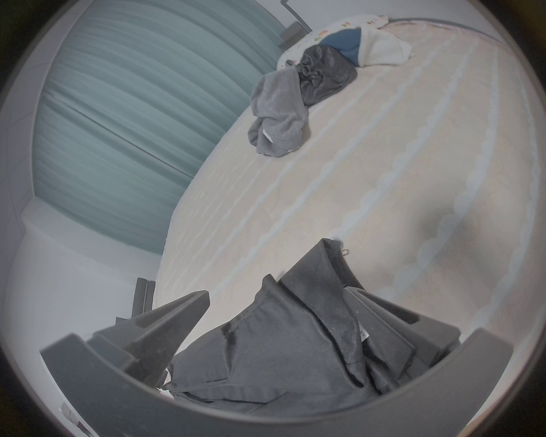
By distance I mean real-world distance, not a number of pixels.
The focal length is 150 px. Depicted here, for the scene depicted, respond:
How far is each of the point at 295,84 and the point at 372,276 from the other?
15.09 inches

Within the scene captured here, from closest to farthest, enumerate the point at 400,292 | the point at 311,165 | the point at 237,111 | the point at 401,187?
the point at 400,292, the point at 401,187, the point at 311,165, the point at 237,111

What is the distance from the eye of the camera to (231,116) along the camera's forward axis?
1148mm

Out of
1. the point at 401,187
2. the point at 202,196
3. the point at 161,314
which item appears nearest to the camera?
the point at 161,314

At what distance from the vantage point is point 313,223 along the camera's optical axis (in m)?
0.176

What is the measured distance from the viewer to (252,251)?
23.4 centimetres

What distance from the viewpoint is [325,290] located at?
0.424 ft

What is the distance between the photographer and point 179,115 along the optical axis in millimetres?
989

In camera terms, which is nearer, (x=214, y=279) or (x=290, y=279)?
(x=290, y=279)

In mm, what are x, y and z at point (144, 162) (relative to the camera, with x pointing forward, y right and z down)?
(1125, -1290, -569)

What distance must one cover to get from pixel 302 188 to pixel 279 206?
0.149 ft

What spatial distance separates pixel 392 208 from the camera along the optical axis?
118 millimetres

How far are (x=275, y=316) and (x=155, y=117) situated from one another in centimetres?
163.5

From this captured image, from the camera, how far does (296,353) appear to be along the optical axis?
0.113m

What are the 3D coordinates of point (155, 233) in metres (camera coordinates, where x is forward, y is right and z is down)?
(1.755, -1.672, 0.212)

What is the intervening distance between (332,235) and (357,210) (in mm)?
38

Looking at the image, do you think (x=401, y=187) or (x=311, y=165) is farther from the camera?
(x=311, y=165)

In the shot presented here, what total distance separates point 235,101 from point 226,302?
1467 millimetres

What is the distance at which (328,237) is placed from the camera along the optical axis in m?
0.156

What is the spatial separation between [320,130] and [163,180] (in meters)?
1.678

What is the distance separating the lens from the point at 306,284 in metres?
0.140

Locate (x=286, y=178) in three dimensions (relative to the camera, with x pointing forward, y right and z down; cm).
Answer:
(24.6, 2.4, -6.8)

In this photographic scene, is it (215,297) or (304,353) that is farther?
(215,297)
